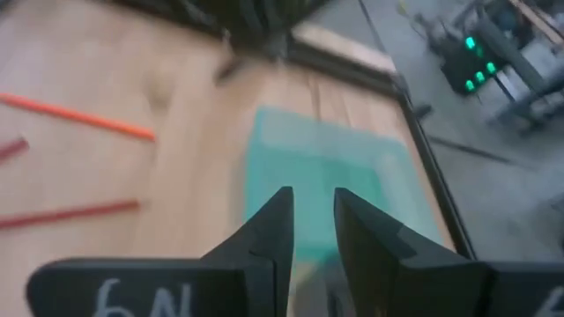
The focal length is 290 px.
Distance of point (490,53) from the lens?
About 2869 millimeters
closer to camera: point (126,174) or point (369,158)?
Point (126,174)
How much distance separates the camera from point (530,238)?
About 2198 millimeters
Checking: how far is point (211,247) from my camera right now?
About 317 millimeters
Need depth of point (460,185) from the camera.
About 2211 millimeters
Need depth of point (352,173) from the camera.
About 480 millimeters
